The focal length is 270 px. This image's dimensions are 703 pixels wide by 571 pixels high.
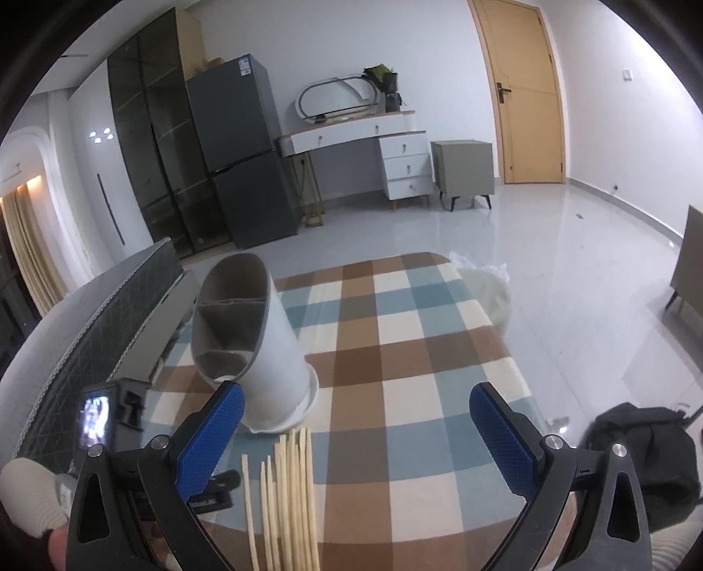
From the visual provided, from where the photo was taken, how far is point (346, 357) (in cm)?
36.4

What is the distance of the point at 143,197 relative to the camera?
1.56m

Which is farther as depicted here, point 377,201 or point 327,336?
point 377,201

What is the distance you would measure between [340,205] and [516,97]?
6.645 feet

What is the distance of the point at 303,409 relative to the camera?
28.5cm

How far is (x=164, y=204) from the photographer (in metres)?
1.64

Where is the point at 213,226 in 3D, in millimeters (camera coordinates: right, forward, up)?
(-1134, 1836, 615)

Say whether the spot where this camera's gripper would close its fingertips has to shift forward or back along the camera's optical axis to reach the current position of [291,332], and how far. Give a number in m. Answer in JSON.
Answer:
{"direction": "forward", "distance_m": 0.146}

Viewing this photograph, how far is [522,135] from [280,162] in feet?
7.21

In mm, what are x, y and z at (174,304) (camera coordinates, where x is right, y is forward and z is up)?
(-784, 960, 3)

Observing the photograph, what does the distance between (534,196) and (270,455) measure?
8.132 feet

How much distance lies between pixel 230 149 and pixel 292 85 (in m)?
0.81

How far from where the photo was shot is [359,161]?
6.755 ft

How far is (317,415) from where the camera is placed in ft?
0.97

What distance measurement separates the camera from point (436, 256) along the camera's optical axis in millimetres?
537

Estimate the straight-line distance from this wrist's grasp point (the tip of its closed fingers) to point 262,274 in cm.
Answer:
16.3

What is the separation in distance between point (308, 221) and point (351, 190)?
20.67 inches

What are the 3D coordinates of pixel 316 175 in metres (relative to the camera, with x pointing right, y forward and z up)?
(-0.358, 2.102, 1.108)

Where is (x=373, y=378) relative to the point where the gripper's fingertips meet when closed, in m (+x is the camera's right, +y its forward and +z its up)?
(0.017, 0.196, -0.054)

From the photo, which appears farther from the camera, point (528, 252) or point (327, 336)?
point (528, 252)

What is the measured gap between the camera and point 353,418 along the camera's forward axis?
0.933 ft

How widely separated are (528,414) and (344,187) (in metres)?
2.29

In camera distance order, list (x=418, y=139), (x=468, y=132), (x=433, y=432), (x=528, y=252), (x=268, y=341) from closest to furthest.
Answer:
(x=268, y=341) → (x=433, y=432) → (x=528, y=252) → (x=418, y=139) → (x=468, y=132)

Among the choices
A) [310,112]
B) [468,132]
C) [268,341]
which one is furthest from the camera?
[468,132]

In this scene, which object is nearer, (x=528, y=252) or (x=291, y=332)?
(x=291, y=332)

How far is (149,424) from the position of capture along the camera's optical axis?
1.001ft

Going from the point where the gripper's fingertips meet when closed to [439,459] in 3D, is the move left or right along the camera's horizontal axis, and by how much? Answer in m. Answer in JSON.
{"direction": "right", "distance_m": 0.077}
